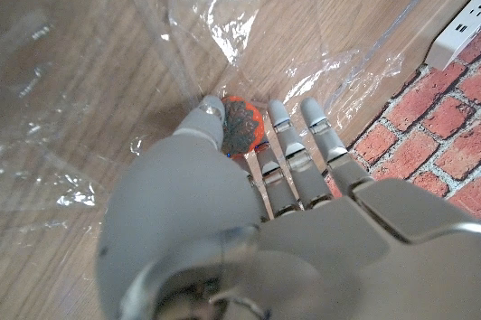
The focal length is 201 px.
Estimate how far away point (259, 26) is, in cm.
13.8
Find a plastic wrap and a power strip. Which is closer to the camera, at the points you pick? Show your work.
Plastic wrap: at (58, 130), depth ≈ 10.2 cm
Power strip: at (470, 27), depth ≈ 38.9 cm
Compare the depths: 10.2 < 38.9
Closer: plastic wrap
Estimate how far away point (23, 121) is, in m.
0.092
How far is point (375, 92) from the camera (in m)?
0.389
